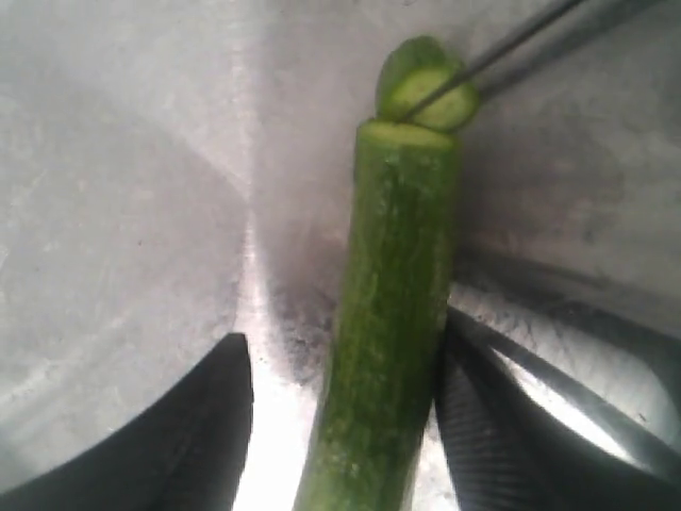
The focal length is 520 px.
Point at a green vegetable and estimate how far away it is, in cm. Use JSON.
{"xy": [375, 401], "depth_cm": 10.0}
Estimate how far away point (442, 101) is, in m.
0.105
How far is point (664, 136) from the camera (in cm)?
9.9
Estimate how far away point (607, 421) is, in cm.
11.1
